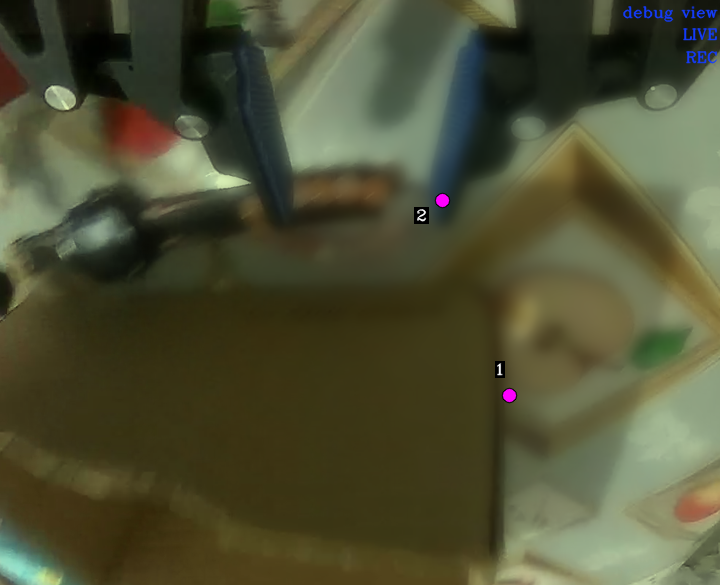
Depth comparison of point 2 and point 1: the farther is point 1.
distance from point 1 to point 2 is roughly 4.9 inches
